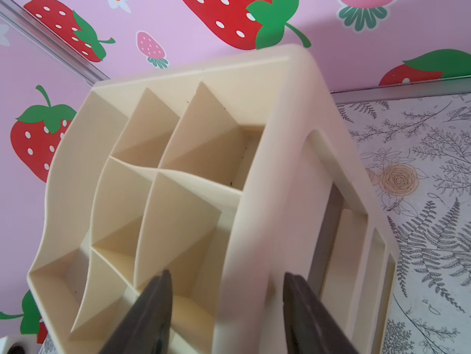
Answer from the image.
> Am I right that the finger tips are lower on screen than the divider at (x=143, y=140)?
Yes.
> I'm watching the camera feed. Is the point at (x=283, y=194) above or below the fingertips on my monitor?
In the image, the point at (x=283, y=194) is above the fingertips.
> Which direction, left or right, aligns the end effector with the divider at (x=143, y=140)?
Should be left.
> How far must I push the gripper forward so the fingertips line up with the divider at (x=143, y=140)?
103 mm ahead.
